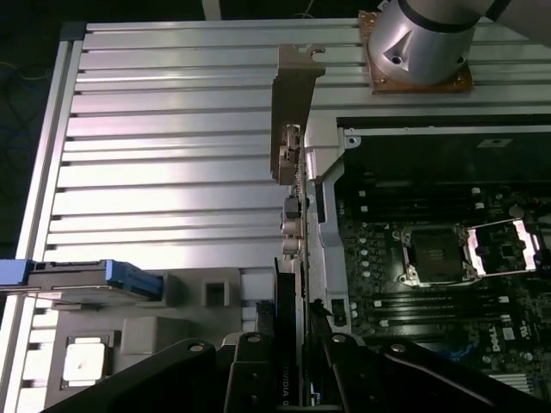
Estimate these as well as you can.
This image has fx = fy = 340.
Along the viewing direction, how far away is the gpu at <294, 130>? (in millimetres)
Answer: 159
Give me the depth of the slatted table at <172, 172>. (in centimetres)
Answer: 47.4
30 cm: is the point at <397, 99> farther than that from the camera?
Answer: yes
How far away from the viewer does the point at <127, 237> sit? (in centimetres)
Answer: 44.3
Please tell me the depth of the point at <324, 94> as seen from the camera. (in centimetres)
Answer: 51.9
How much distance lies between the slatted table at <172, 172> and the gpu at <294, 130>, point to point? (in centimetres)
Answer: 35.0
